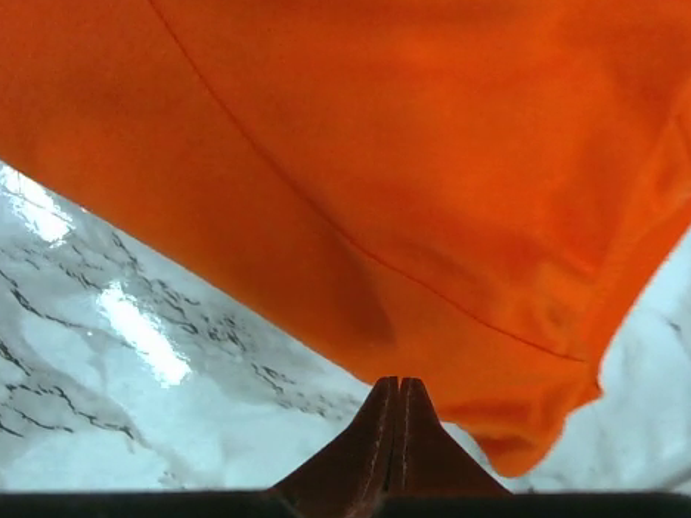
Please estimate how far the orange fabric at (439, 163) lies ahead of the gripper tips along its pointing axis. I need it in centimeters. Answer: About 5.5 cm.
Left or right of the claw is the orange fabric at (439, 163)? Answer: Looks like right.
